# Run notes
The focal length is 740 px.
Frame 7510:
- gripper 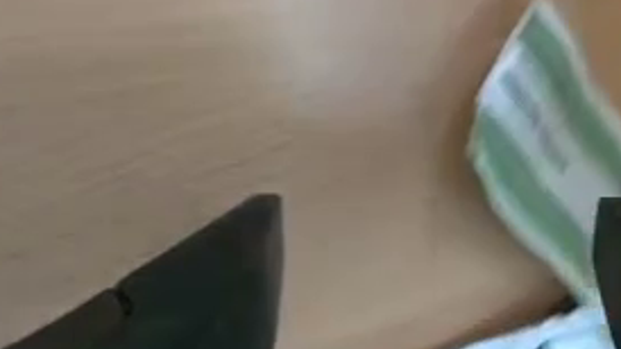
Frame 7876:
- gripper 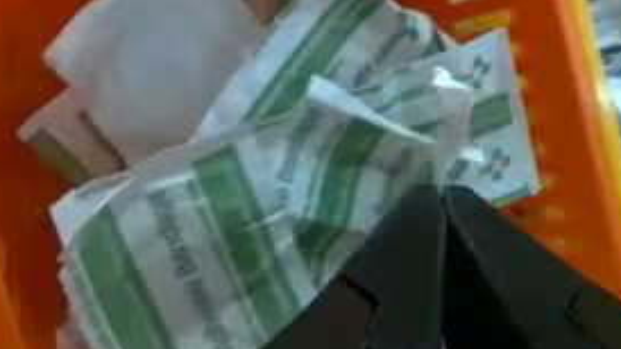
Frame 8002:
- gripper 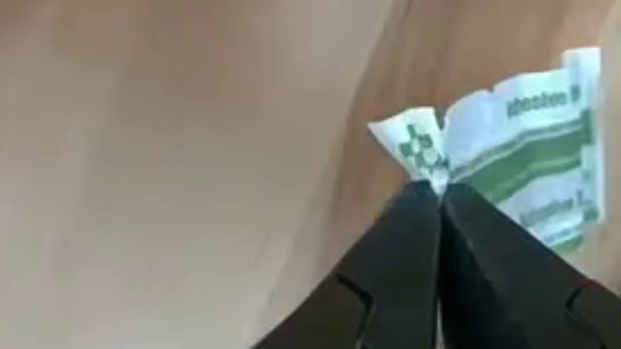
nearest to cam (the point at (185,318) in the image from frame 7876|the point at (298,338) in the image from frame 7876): the point at (298,338) in the image from frame 7876
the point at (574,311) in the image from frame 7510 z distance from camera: 6 inches
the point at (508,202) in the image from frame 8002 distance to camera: 6 inches
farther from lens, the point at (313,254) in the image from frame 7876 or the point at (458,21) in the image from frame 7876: the point at (458,21) in the image from frame 7876
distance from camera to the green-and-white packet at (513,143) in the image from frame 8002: 6 inches
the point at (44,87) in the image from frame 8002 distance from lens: 5 inches
